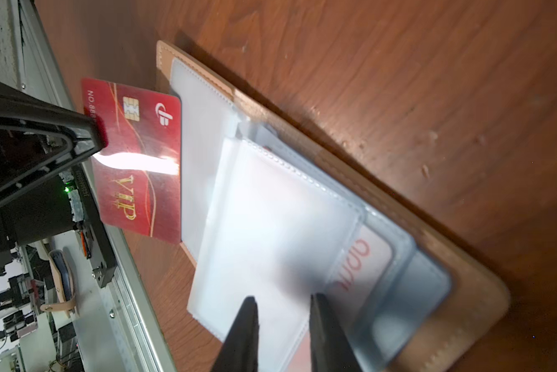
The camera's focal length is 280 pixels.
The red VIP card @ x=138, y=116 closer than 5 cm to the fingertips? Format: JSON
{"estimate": false}
